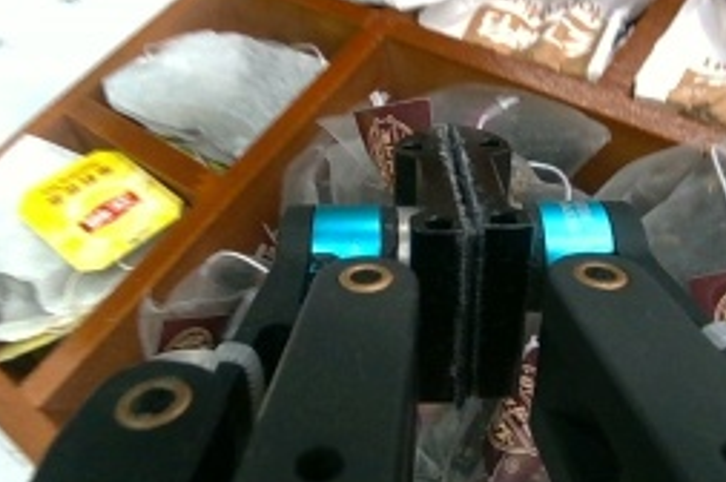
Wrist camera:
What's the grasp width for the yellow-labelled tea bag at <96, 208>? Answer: 0.03 m
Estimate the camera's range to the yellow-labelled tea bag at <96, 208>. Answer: 0.15 m
